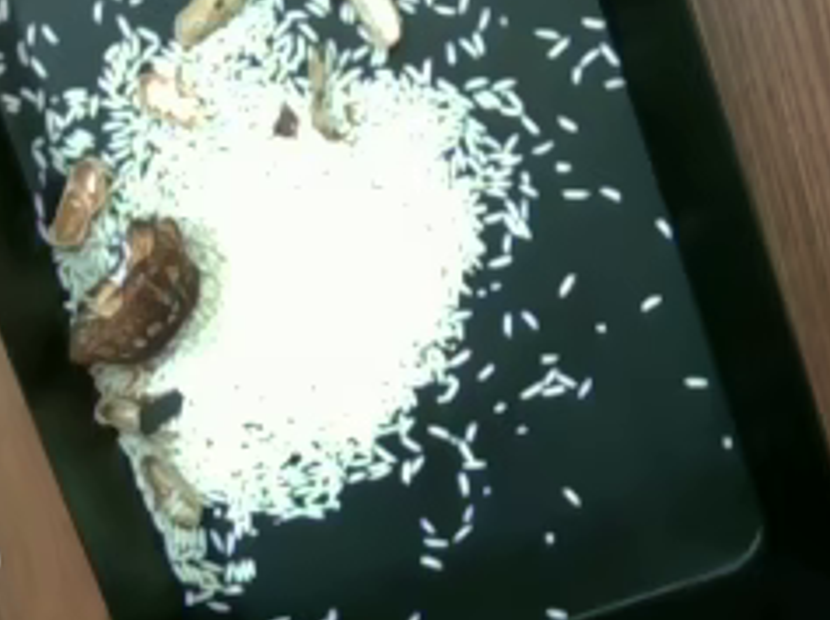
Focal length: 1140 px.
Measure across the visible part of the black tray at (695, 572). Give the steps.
Real span ≈ 18.8 cm
Edges: (9, 342), (718, 112)
Span in pixels = √((718 − 9)² + (342 − 112)²) = 745 px
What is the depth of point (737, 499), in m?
0.322
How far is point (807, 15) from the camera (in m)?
0.307
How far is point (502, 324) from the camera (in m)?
0.319
